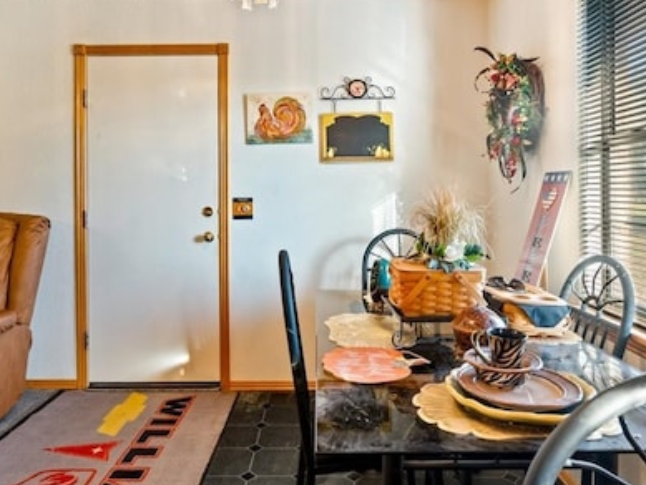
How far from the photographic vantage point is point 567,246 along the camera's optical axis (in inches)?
81.7

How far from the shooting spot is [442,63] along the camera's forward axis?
9.58ft

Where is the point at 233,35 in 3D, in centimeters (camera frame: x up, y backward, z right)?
(131, -287, -56)

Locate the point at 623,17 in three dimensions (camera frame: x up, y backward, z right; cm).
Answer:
(83, -165, 111)

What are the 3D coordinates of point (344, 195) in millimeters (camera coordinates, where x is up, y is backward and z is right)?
(306, -2953, 140)

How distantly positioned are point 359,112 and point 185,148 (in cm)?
112

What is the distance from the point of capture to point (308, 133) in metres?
2.90

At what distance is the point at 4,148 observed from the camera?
294cm

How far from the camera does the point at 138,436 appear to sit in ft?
8.02

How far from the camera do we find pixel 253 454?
2.28m

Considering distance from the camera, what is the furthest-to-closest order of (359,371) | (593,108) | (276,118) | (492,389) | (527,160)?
1. (276,118)
2. (527,160)
3. (593,108)
4. (359,371)
5. (492,389)

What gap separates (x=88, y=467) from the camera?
7.09ft

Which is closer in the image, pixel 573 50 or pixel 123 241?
pixel 573 50

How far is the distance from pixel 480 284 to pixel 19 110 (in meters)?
2.95

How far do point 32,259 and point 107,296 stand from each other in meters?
0.54

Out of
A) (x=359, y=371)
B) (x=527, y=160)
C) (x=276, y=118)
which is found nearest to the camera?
(x=359, y=371)

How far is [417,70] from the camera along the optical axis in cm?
291

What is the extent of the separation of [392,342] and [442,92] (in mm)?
2006

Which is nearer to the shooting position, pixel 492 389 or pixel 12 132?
pixel 492 389

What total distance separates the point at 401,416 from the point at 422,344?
48 cm

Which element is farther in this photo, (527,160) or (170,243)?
(170,243)

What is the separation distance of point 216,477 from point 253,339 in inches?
39.6

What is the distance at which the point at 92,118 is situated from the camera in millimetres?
2905
